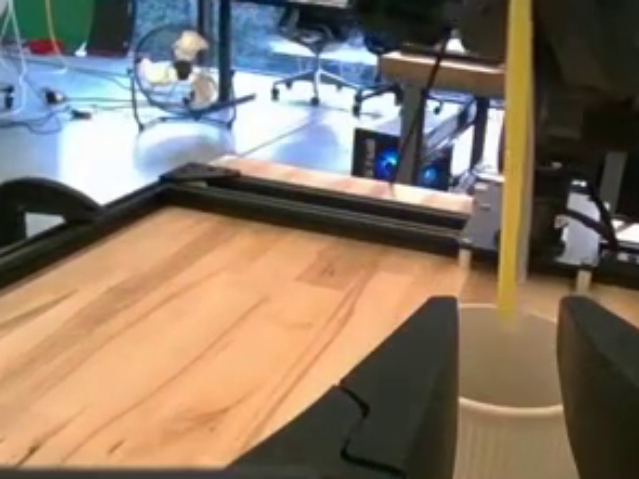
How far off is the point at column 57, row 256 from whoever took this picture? 61.3cm
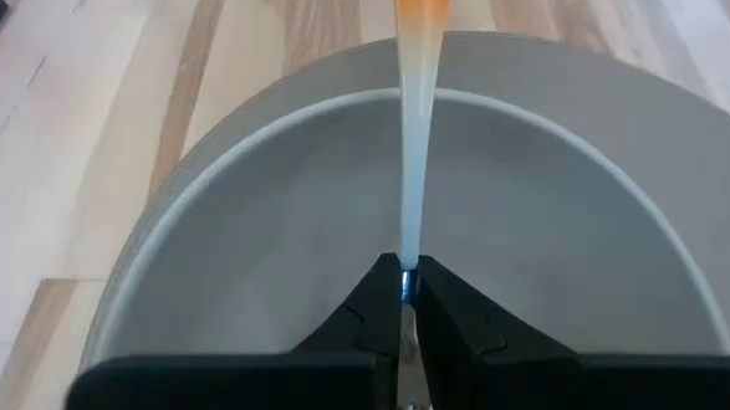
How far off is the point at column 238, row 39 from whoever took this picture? 24.2cm
